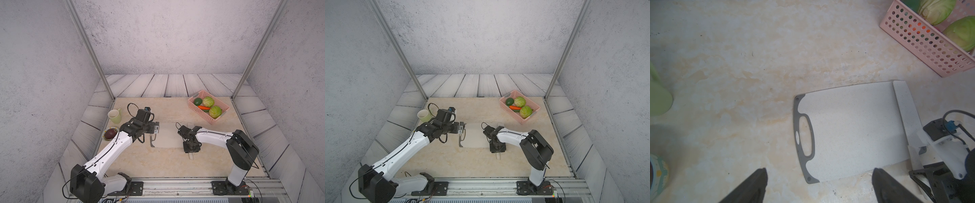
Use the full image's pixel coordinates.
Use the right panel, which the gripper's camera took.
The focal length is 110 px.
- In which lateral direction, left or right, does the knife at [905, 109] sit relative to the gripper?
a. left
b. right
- b
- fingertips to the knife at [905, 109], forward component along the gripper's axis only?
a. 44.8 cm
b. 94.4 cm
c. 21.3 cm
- c
